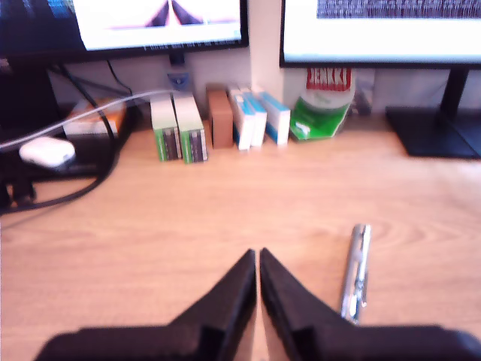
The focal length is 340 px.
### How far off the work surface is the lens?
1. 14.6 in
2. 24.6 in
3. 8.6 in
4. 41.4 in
3

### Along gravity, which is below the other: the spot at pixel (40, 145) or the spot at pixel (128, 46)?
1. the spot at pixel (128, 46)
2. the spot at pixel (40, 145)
2

